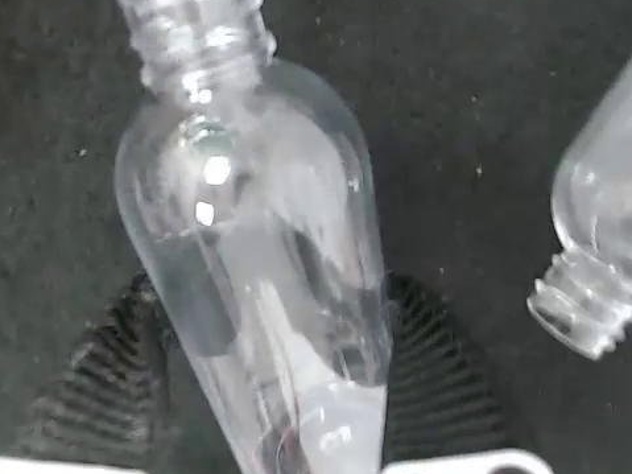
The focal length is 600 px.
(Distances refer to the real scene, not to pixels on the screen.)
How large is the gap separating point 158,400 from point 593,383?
0.12 metres

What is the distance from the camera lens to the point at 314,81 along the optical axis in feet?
0.41

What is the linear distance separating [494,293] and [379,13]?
72 mm

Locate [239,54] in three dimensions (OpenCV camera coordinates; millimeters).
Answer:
(-14, -34, 112)

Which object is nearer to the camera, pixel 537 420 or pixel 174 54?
pixel 174 54

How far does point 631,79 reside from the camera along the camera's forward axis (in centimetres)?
12.5

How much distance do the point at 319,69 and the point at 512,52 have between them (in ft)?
0.14

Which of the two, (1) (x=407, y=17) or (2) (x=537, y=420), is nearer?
(1) (x=407, y=17)

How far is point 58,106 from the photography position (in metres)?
0.12

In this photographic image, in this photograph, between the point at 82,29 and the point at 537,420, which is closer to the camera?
the point at 82,29

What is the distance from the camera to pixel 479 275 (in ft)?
0.48

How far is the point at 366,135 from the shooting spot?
0.13 meters

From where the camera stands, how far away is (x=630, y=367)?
15.9cm

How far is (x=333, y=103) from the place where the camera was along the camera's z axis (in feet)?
0.41

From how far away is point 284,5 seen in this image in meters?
0.12

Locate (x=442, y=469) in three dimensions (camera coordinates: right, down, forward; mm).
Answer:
(17, 31, 81)

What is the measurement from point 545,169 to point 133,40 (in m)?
0.09
